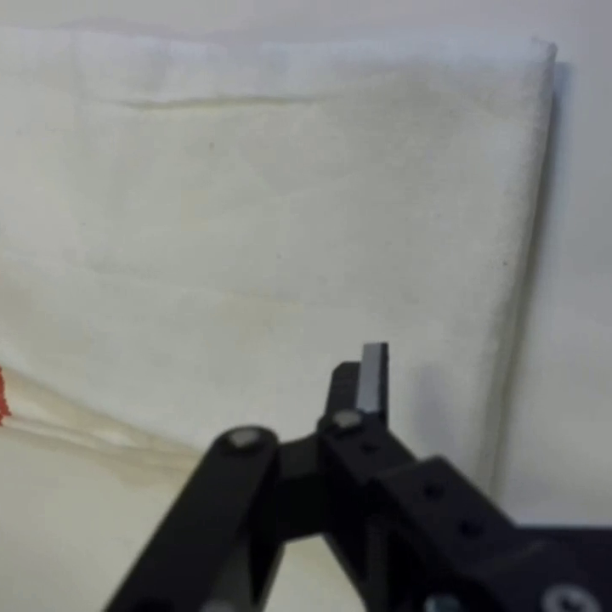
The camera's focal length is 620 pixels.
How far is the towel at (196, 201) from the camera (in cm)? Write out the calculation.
True size ≈ 14.9 cm
Opposite edges: (177, 452), (209, 42)
Size in the image = √((209 − 177)² + (452 − 42)²) = 411 px
Distance = focal length × true size ÷ size in the image = 620 × 14.9 ÷ 411 = 22.5 cm
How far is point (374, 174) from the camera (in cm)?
19.1
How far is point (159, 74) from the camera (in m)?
0.220
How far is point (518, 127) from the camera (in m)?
0.171
